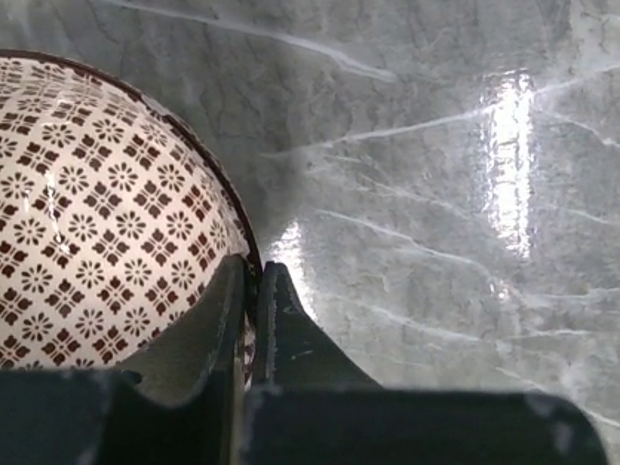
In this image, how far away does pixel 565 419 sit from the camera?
34mm

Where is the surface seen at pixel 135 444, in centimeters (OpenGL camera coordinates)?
(-1.3, -1.6, -4.3)

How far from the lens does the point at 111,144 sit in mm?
174

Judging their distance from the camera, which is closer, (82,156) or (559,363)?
(82,156)

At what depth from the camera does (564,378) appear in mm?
214

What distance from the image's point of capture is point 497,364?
214mm

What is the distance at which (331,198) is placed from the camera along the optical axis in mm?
196

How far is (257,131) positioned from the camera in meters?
0.19

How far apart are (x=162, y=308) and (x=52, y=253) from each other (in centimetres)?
4.0

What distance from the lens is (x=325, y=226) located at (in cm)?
19.9

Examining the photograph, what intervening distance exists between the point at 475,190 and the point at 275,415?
0.17m

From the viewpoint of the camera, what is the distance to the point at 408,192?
19.3 cm

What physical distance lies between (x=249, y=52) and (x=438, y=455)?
0.540 feet

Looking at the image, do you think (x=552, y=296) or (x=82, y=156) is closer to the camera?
(x=82, y=156)

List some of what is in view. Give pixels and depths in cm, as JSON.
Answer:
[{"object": "patterned bowl", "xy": [21, 216], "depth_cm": 18.0}]

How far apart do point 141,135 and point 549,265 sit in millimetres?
140

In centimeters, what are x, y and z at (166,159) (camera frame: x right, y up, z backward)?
(-4.3, 2.2, -17.4)
